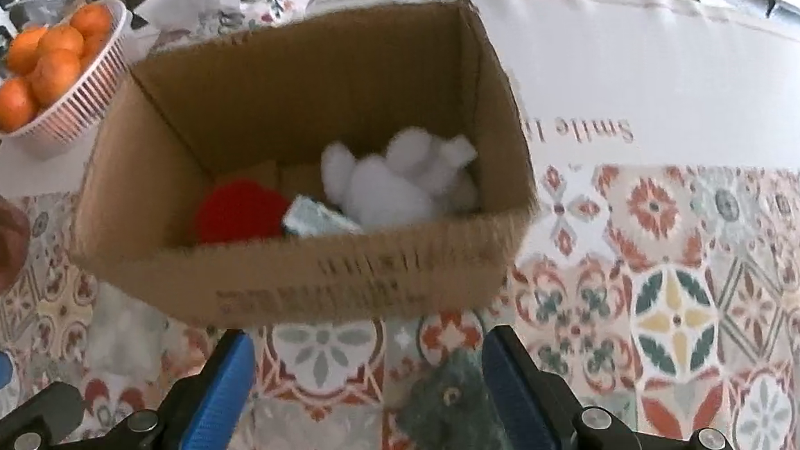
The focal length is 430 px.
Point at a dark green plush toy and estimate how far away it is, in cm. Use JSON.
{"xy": [464, 433], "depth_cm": 22.9}
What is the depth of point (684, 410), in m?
0.228
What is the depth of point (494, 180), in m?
0.235
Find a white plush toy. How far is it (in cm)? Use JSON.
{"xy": [402, 179], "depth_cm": 27.0}
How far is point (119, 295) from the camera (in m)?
0.343
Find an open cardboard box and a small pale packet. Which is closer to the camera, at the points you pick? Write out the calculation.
Open cardboard box: at (360, 280), depth ~ 21.0 cm
Small pale packet: at (319, 221), depth ~ 24.4 cm
Comparison: 21.0 < 24.4
Closer: open cardboard box
